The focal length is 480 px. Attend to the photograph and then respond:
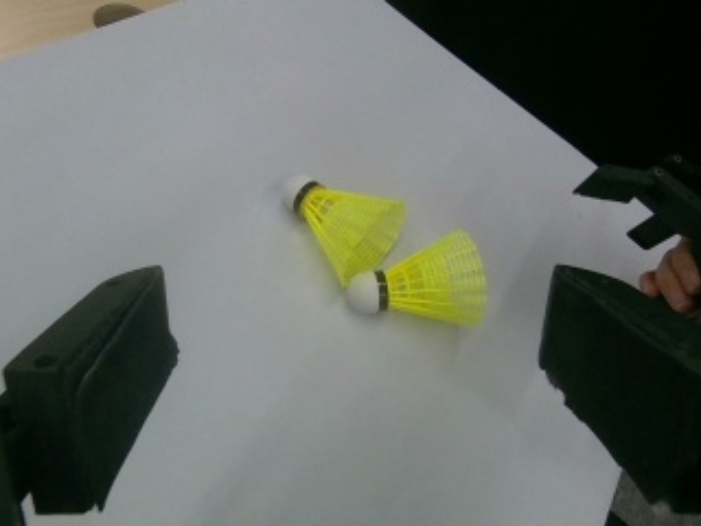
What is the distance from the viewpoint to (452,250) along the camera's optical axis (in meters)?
0.308

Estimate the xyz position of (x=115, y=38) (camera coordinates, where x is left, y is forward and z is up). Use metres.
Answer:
(0.185, 0.356, 0.176)

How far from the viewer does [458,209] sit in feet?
1.320

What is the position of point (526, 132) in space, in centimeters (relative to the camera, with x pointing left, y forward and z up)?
(-17.4, 48.7, 13.0)

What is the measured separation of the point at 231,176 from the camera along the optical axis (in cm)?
33.4

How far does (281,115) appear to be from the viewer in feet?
1.255

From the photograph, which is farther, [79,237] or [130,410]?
[79,237]

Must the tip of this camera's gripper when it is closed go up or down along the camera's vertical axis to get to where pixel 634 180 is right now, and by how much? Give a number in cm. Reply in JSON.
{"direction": "up", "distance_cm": 5.8}

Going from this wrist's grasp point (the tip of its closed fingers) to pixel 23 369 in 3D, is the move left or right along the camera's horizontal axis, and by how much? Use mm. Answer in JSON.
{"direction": "left", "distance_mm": 41}

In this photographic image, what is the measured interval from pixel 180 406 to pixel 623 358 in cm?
22.5

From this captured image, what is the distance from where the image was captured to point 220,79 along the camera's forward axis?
0.376 m

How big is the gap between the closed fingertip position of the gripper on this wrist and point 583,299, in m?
0.049

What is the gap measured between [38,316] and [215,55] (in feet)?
0.839

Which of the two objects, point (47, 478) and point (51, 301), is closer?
point (47, 478)

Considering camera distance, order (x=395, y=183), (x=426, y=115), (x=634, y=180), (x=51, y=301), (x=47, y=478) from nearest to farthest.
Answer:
(x=47, y=478) → (x=51, y=301) → (x=634, y=180) → (x=395, y=183) → (x=426, y=115)

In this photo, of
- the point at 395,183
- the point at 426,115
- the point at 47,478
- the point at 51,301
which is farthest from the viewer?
the point at 426,115

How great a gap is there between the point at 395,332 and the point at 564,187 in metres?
0.252

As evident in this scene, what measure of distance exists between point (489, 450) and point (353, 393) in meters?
0.095

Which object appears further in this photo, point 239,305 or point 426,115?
point 426,115

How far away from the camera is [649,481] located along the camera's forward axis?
0.073 m

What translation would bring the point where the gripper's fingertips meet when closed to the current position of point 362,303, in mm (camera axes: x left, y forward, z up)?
(-7, 191, -18)

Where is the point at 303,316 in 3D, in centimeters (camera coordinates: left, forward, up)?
(3.1, 30.2, -3.4)

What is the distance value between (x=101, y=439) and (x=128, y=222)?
25.0cm

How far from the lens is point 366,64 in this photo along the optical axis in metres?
0.453

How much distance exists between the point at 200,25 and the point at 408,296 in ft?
0.971

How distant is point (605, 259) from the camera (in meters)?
0.436

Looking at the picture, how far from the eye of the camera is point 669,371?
69 millimetres
